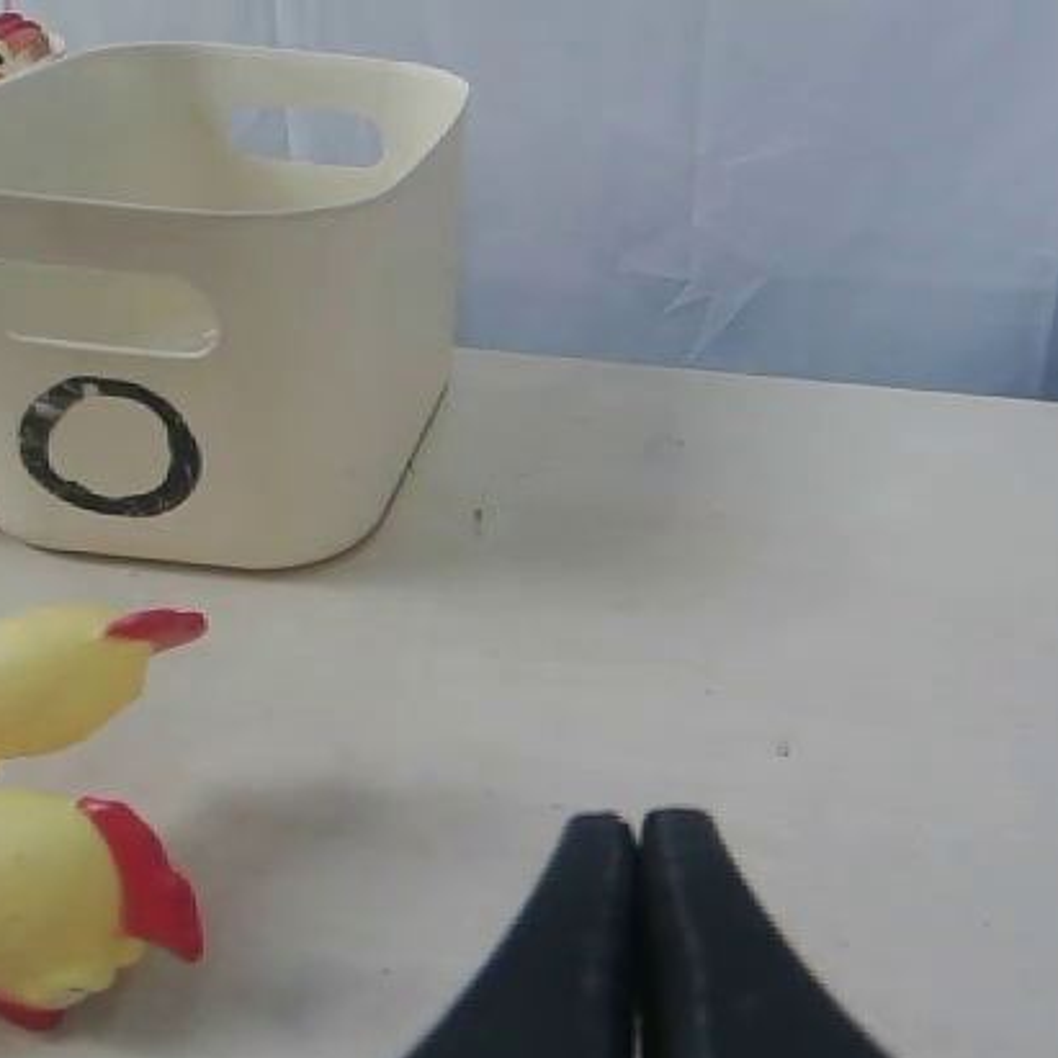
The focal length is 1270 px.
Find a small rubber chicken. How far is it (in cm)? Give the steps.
Location: (21, 894)
Endpoints: (10, 1017), (13, 616)
Apparent size = sqrt((13 - 10)**2 + (1017 - 616)**2) = 401 px
Physical size ~ 10.0 cm
Distance = focal length * physical size / apparent size = 1270 * 10.0 / 401 = 31.7 cm
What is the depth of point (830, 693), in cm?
45.6
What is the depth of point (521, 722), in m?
0.429
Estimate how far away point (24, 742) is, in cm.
32.5
